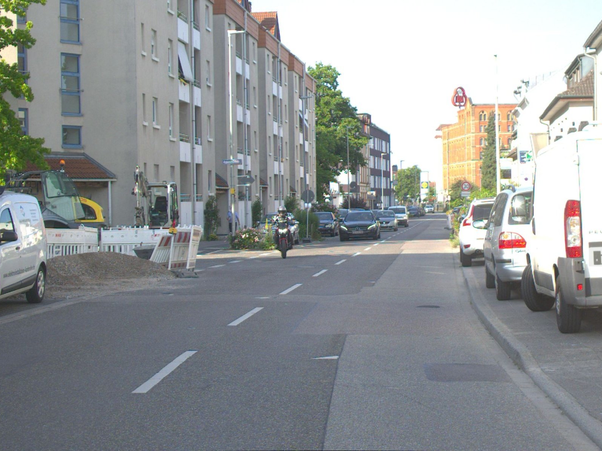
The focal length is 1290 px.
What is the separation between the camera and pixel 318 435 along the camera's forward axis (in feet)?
28.2

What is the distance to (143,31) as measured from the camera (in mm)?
50197

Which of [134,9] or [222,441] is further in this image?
[134,9]

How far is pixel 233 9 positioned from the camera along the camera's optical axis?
231 feet

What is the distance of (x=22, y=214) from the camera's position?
19.4 metres

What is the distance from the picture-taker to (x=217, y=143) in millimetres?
64185

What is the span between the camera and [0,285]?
1785 cm

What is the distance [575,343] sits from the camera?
528 inches

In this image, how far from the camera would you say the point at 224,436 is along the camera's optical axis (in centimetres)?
841

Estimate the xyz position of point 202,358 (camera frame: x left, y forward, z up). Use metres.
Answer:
(0.97, 12.76, -1.31)

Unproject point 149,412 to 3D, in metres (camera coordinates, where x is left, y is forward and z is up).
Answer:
(1.09, 9.34, -1.35)

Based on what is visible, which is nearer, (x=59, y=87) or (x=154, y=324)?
(x=154, y=324)

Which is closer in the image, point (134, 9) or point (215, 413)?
point (215, 413)

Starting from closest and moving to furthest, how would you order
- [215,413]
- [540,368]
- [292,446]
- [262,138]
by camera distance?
1. [292,446]
2. [215,413]
3. [540,368]
4. [262,138]

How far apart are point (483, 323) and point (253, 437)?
8.82 metres

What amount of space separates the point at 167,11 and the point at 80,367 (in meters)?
42.8

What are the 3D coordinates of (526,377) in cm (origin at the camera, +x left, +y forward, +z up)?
(-206, 1176, -138)

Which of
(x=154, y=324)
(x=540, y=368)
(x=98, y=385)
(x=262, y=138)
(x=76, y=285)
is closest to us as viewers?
(x=98, y=385)

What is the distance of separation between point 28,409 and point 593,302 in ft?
20.5

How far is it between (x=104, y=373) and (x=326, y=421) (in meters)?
3.20

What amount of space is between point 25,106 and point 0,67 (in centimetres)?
508

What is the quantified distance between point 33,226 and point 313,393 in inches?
396

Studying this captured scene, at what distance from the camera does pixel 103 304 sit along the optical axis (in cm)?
2014
